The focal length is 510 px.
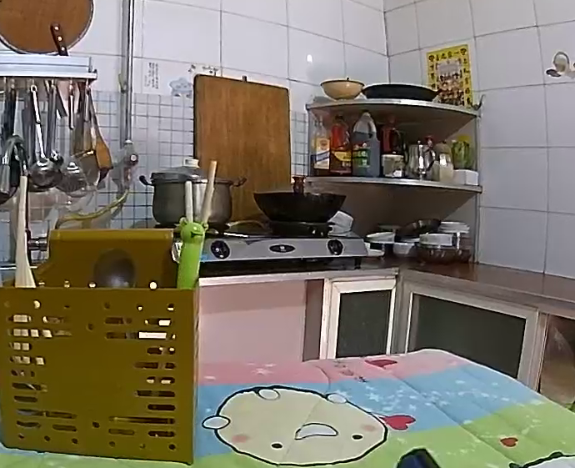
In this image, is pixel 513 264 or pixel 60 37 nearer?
pixel 60 37

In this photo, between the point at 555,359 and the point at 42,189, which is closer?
the point at 555,359

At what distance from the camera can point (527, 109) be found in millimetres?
1898

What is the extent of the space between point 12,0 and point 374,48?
1680 millimetres

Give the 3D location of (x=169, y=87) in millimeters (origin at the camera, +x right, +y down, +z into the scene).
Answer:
(-419, -555, 1834)

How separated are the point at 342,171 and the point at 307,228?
55.7cm

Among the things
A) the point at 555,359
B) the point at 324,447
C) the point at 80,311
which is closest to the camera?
the point at 80,311

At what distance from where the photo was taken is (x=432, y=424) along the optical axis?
405 millimetres

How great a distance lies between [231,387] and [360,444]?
153mm

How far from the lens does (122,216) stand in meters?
1.72

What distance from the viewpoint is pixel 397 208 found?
2.39 m

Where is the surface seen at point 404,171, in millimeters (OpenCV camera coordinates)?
(487, -262, 2083)

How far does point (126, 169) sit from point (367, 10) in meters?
1.52

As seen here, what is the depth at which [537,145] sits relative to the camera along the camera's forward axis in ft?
6.13

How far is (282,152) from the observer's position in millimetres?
2110

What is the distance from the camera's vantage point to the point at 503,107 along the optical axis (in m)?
1.99

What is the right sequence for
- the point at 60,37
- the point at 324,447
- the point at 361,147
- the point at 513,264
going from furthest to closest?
the point at 361,147
the point at 513,264
the point at 60,37
the point at 324,447

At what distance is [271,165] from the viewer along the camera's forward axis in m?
2.08

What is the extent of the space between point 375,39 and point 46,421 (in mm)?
2494

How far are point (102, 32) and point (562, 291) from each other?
173.6 cm

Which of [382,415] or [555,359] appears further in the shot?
[555,359]

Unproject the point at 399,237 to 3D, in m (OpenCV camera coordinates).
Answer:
(0.495, 0.006, 2.232)

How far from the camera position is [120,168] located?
5.514 ft
